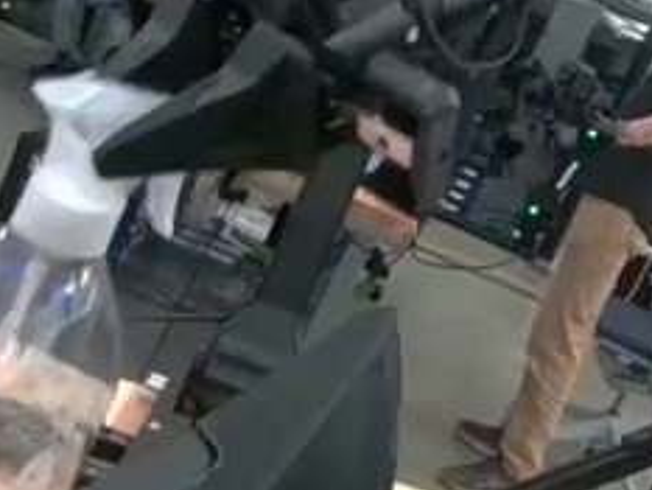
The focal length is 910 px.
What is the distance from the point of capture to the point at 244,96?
13.09 inches

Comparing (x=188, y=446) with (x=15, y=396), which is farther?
(x=15, y=396)

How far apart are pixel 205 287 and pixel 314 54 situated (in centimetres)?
255.8

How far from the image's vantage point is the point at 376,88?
1.087 feet

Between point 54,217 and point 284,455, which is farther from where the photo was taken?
point 54,217

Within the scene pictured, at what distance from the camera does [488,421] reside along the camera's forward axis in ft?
10.630

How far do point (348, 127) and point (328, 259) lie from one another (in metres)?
0.363

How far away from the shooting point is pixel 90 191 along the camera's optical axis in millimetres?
334

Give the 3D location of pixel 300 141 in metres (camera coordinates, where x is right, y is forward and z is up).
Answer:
(-0.008, 0.350, 0.039)

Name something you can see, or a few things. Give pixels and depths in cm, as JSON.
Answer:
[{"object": "person", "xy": [633, 219], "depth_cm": 245.4}]

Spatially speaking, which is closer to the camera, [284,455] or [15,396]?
[284,455]

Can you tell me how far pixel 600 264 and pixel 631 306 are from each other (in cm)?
69.4

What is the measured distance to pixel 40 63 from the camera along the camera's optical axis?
460.6 cm

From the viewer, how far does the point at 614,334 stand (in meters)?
3.068

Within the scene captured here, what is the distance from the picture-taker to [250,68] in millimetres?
335

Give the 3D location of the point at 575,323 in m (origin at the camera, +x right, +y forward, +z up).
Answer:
(0.721, 2.569, -0.231)

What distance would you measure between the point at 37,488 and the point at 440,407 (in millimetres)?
2938

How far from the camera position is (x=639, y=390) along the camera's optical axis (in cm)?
345.5
